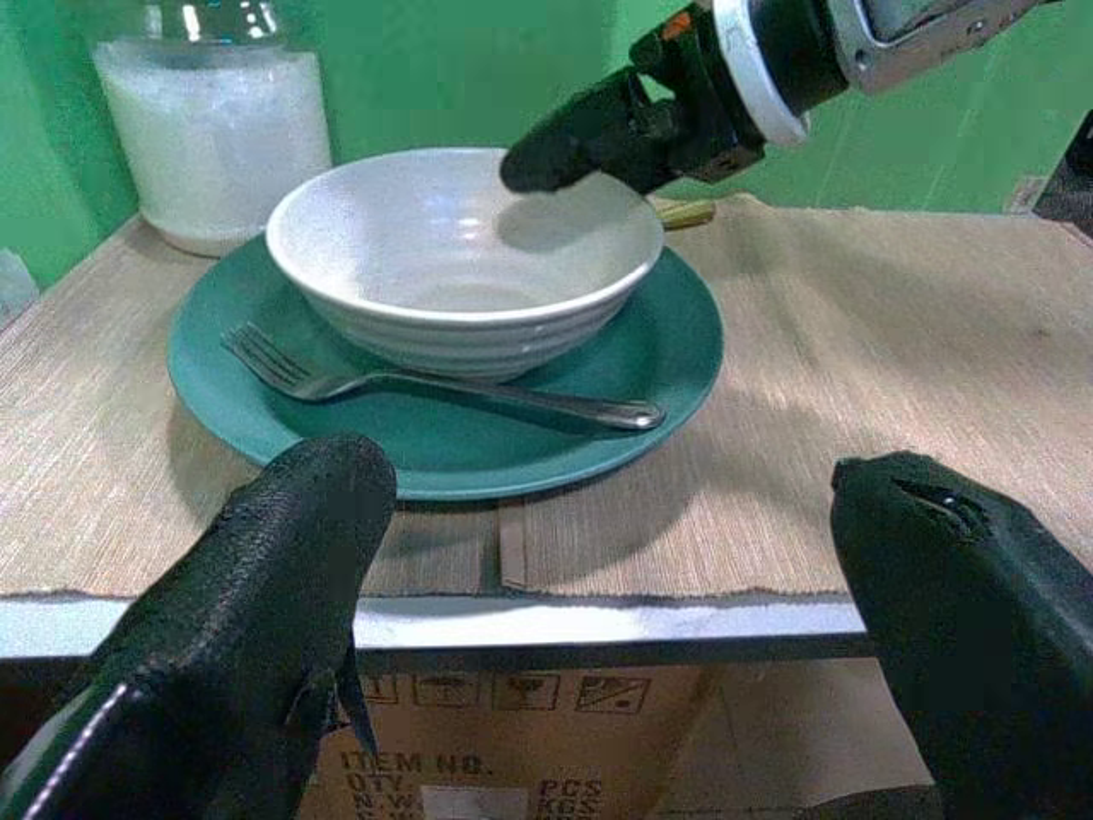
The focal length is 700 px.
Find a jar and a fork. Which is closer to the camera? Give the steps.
Jar: at (210, 84), depth ≈ 33.8 cm
Fork: at (294, 376), depth ≈ 28.2 cm
Depths: 28.2 < 33.8
Closer: fork
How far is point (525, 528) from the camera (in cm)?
24.6
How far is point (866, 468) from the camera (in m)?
0.09
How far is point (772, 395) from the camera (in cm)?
31.9
